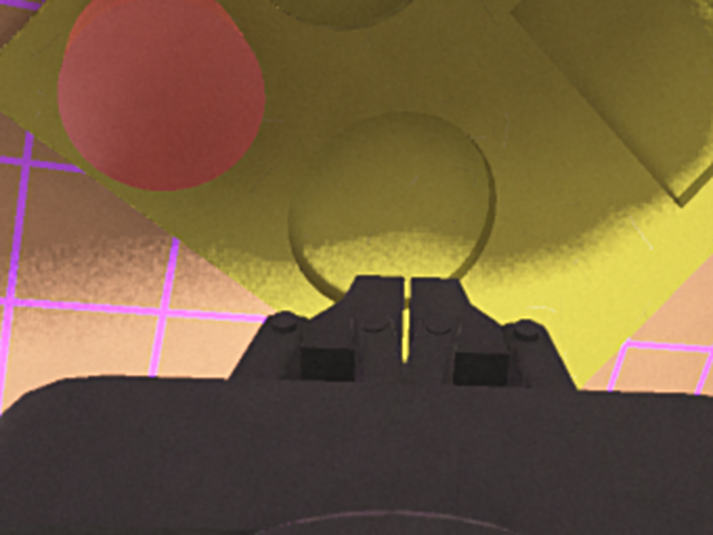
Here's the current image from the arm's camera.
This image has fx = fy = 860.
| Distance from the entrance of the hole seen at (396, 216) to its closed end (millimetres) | 5 |
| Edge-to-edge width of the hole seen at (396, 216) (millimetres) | 54 |
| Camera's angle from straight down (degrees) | 30 |
